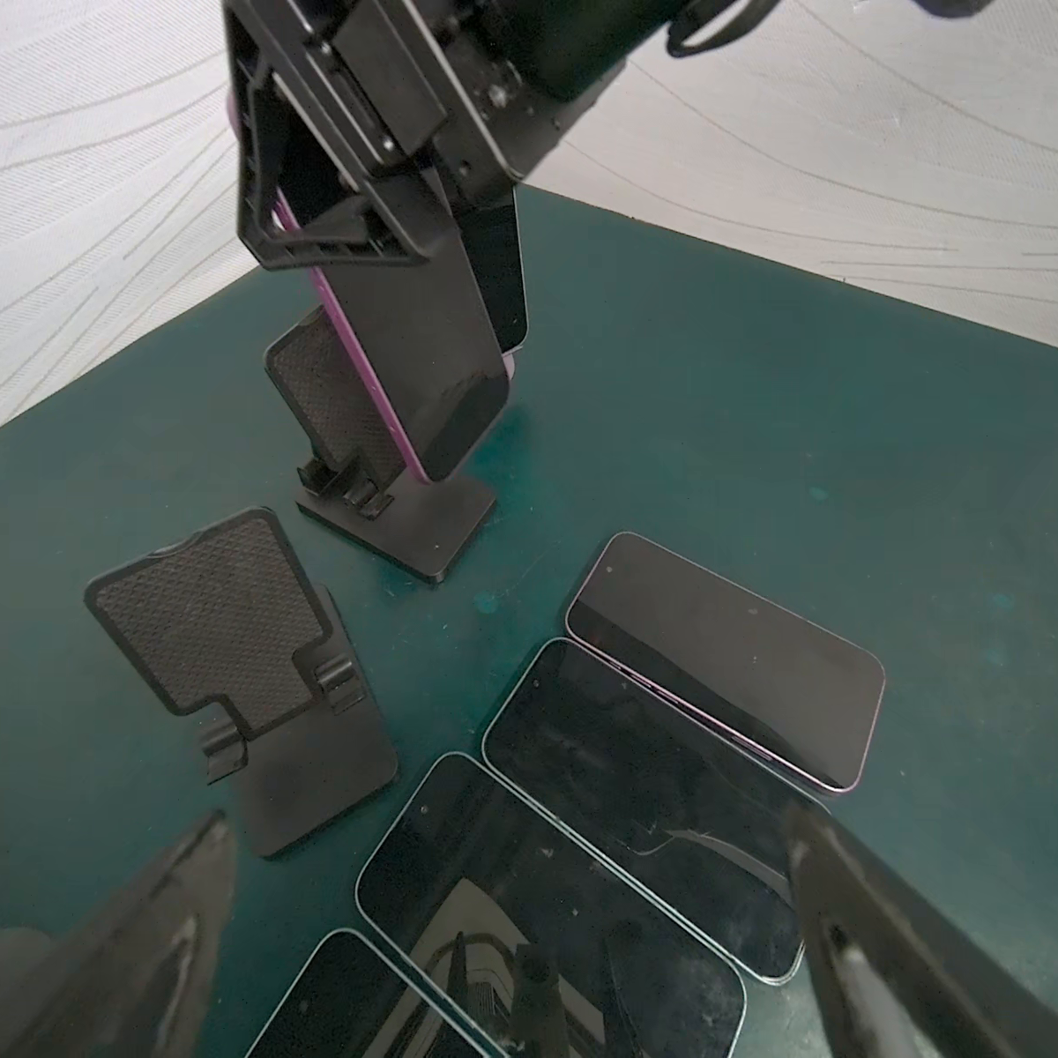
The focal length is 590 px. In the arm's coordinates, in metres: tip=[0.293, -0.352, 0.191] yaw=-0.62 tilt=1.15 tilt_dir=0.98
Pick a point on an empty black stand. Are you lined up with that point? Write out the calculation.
Empty black stand: at (258, 677)
Going straight down, the gripper lands at: (530, 954)
Error right in the picture: about -0.109 m
Error up in the picture: about 0.087 m
Picture right, in the arm's axes = (cos(yaw), sin(yaw)) = (cos(-0.62), sin(-0.62)) = (0.814, -0.581)
Picture up, in the arm's axes = (-sin(yaw), cos(yaw)) = (0.581, 0.814)
Move = error right * picture right + error up * picture up = -0.109 * (0.814, -0.581) + 0.087 * (0.581, 0.814) = (-0.038, 0.134) m
Target = tip + move = (0.293, -0.352) + (-0.038, 0.134) = (0.255, -0.218) m
Distance to move = sqrt((-0.038)^2 + 0.134^2) = 0.139 m
Lined up (within 0.02 m)? 0.139 >= 0.02, so no
